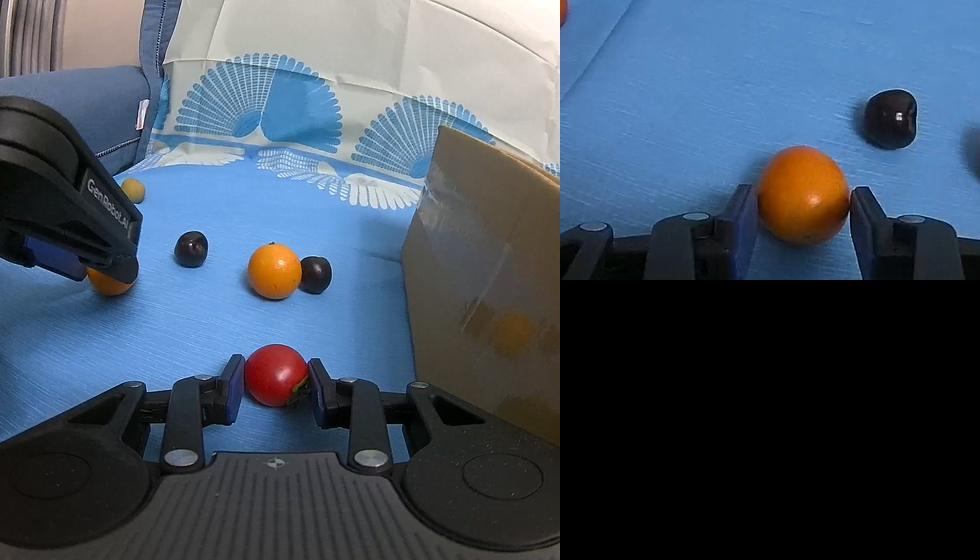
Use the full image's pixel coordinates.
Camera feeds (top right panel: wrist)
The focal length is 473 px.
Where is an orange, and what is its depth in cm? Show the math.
Location: (803, 194)
Opposite edges: (802, 146), (802, 245)
Apparent span = 245 - 146 = 99 px
Actual span ≈ 3.4 cm
Distance = focal length · actual span / apparent span = 473 · 3.4 / 99 = 16.2 cm
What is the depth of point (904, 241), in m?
0.104
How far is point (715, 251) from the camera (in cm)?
9.8
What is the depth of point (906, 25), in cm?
28.4
